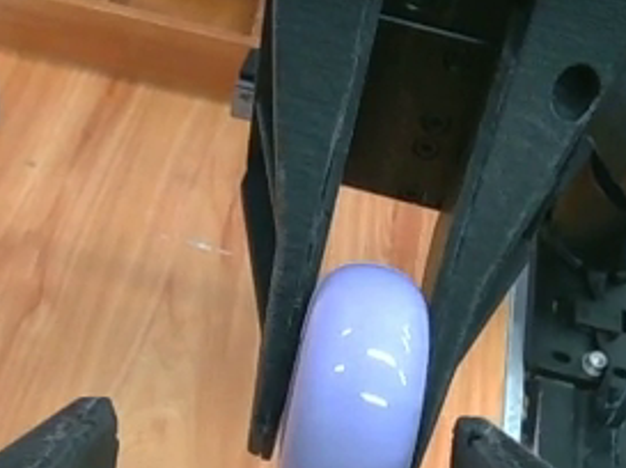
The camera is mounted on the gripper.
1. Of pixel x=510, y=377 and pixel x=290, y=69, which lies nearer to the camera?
pixel x=290, y=69
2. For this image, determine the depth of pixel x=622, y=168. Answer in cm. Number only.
44.7
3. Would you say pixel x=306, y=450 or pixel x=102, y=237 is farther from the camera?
pixel x=102, y=237
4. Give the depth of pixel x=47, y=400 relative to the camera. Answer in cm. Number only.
41.8
